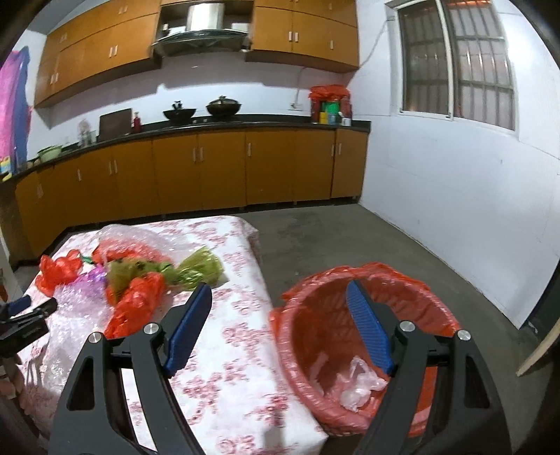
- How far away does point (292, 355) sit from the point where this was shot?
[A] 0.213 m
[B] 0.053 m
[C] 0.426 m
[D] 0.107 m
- A
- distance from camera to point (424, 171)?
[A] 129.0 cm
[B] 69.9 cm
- A
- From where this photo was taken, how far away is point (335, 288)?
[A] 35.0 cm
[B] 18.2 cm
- A
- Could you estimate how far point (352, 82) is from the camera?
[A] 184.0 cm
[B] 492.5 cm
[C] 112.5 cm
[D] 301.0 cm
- A
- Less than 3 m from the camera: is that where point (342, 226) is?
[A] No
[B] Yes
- B
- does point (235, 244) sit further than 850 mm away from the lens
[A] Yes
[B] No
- B
